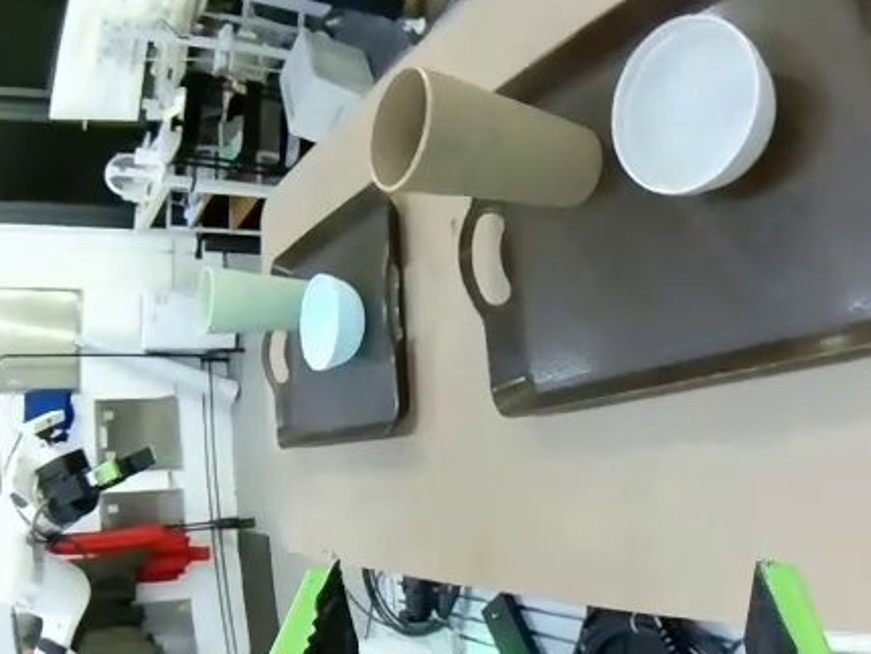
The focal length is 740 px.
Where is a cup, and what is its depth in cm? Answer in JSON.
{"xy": [450, 136], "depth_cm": 44.8}
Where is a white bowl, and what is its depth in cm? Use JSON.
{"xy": [693, 116], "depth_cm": 46.9}
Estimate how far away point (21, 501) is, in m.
0.85
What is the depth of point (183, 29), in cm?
246.8
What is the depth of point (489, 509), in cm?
68.0
